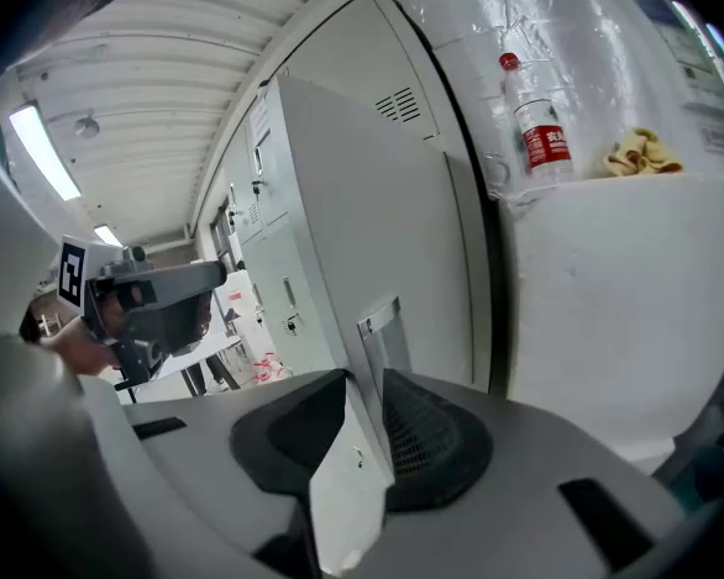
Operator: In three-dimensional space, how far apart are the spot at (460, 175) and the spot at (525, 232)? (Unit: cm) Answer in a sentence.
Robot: distance from the spot at (460, 175) to the spot at (525, 232) is roughly 12.7 cm
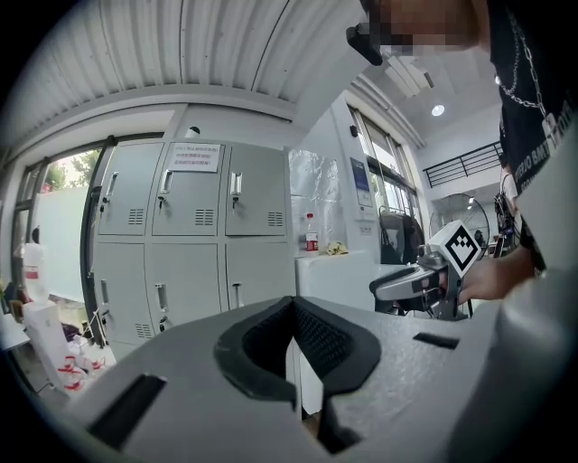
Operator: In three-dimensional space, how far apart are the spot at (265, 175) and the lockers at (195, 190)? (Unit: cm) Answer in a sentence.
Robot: distance from the spot at (265, 175) to the lockers at (195, 190) is roughly 31.4 cm
